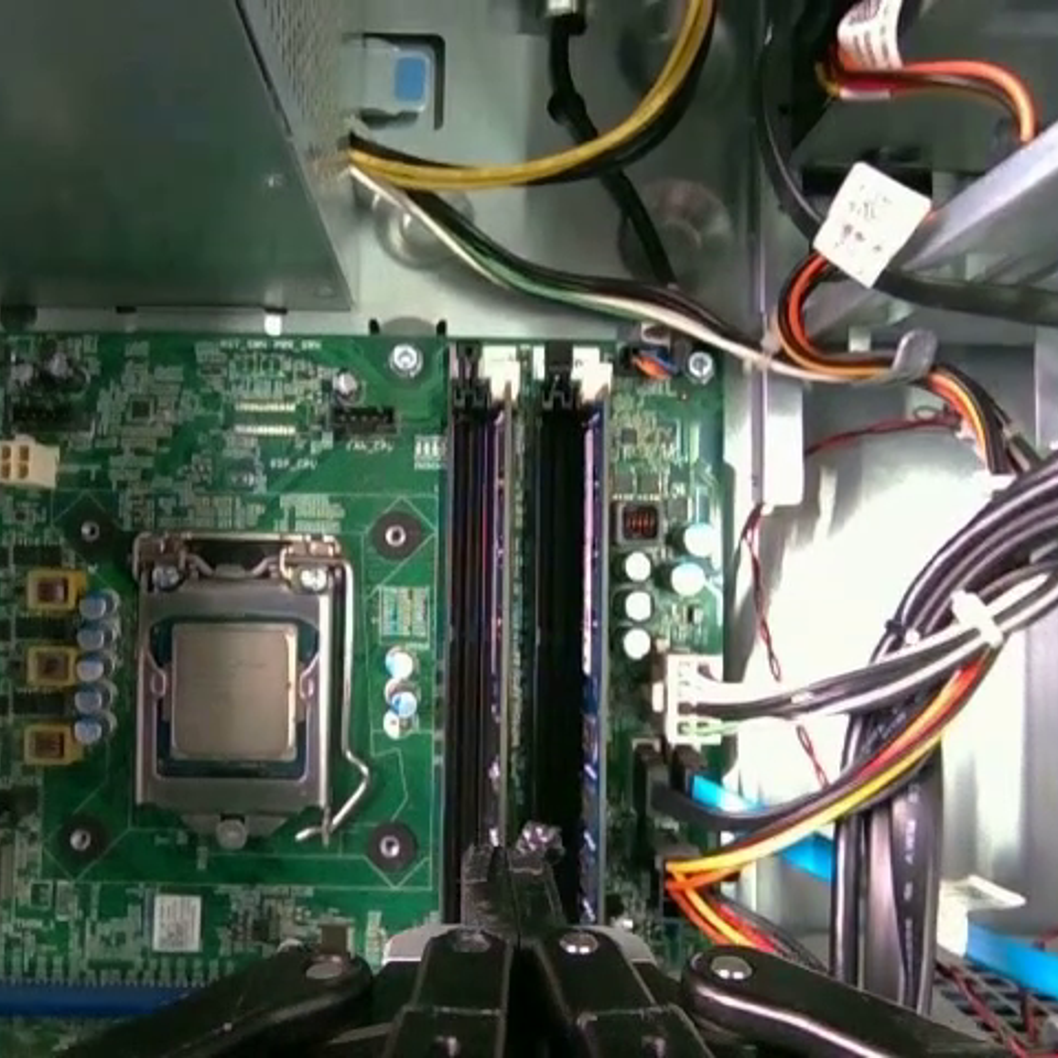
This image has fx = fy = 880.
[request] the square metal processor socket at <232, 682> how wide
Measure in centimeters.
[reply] ~3.0 cm
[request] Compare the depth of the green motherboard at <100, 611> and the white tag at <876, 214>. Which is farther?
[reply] The green motherboard
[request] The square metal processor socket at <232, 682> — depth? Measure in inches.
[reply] ~8.1 in
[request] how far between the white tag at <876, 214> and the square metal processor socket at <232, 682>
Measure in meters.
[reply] ~0.163 m
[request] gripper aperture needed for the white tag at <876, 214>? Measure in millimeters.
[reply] ~14 mm
